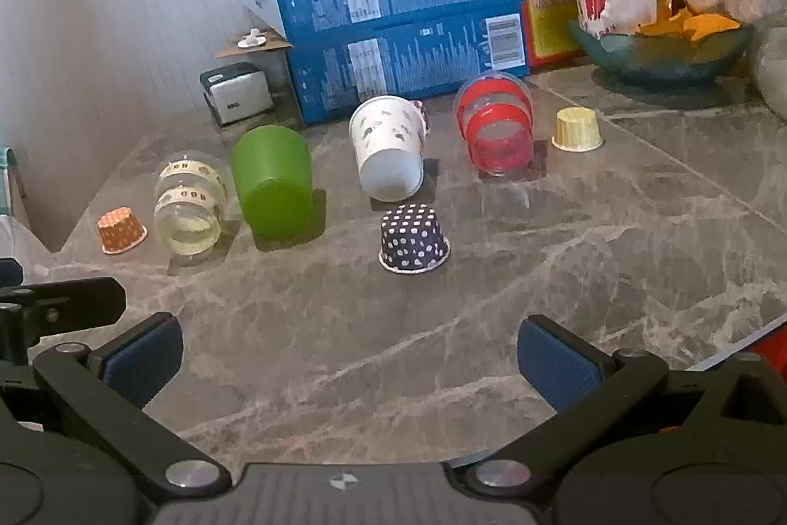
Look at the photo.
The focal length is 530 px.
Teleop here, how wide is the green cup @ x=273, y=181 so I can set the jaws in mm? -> approximately 61 mm
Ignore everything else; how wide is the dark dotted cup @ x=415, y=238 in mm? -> approximately 44 mm
